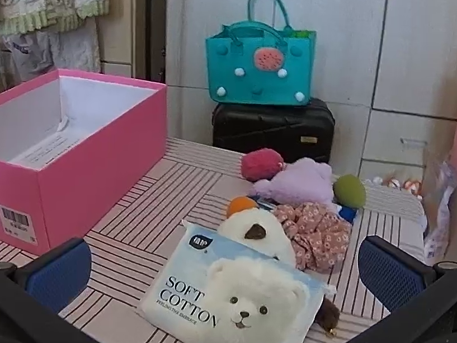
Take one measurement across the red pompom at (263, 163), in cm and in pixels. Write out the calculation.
True size ≈ 5.9 cm
Endpoints: (240, 168), (283, 160)
Size in pixels = √((283 - 240)² + (168 - 160)²) = 44 px
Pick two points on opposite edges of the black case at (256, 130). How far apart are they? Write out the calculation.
True size ≈ 34.8 cm
Endpoints: (212, 130), (334, 130)
Size in pixels = 334 - 212 = 122 px
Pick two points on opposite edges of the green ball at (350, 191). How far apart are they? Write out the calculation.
True size ≈ 4.5 cm
Endpoints: (333, 186), (366, 196)
Size in pixels = √((366 - 333)² + (196 - 186)²) = 34 px
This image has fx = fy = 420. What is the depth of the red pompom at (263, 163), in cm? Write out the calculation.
Distance = focal length × true size / size in pixels = 420 × 5.9 / 44 = 56.3 cm
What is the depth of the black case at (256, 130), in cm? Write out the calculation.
Distance = focal length × true size / size in pixels = 420 × 34.8 / 122 = 119.8 cm
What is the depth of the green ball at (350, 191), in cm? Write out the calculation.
Distance = focal length × true size / size in pixels = 420 × 4.5 / 34 = 55.6 cm
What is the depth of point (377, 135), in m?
1.36
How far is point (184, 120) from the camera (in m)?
1.46
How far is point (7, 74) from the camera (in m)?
1.69
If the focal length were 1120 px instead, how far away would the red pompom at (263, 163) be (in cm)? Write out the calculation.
Distance = focal length × true size / size in pixels = 1120 × 5.9 / 44 = 150.2 cm
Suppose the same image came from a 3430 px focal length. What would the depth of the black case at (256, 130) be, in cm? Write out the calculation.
Distance = focal length × true size / size in pixels = 3430 × 34.8 / 122 = 978.4 cm
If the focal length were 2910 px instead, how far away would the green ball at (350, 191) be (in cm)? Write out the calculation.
Distance = focal length × true size / size in pixels = 2910 × 4.5 / 34 = 385.1 cm
